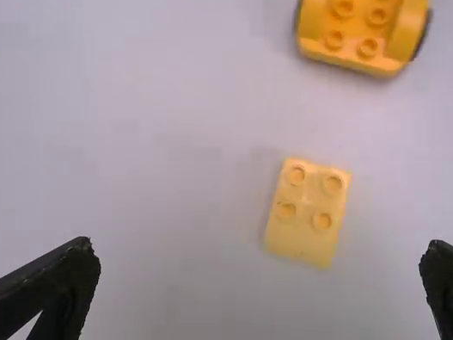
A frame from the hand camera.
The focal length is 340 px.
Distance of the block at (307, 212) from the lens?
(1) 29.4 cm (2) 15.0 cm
2
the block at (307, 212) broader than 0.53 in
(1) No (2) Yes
2
